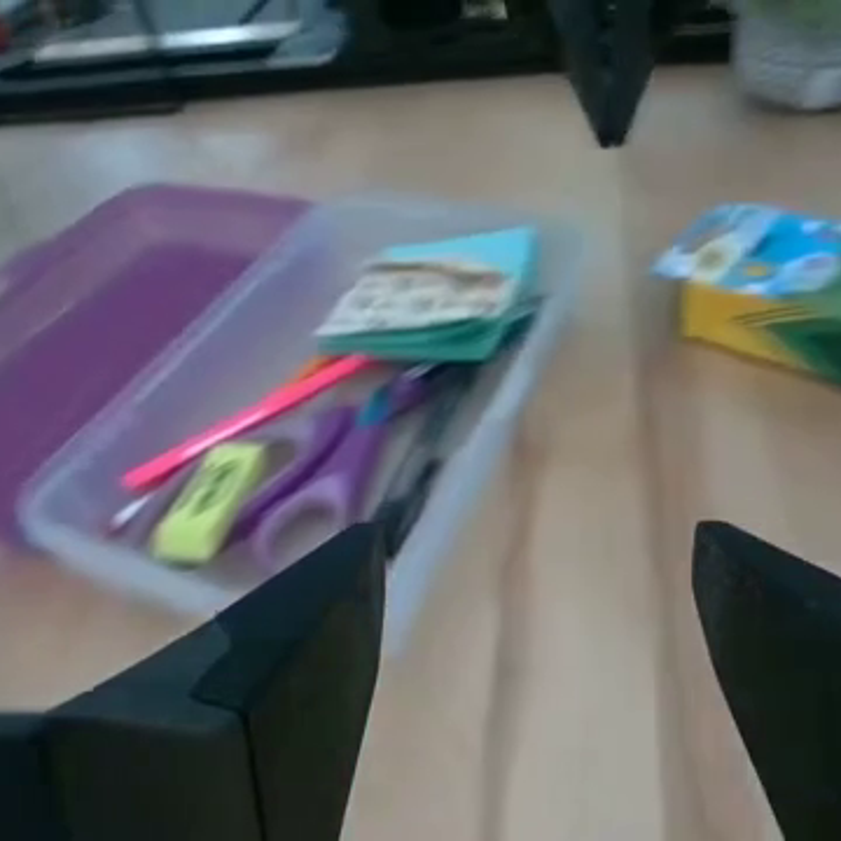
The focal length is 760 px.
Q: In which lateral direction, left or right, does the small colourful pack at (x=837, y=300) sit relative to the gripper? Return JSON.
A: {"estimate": "right"}
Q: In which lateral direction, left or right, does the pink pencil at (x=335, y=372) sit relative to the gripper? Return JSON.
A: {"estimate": "left"}
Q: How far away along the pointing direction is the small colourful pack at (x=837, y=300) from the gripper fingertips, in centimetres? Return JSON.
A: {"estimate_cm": 18}
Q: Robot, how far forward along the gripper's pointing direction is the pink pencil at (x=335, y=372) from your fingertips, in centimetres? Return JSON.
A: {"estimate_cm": 20}
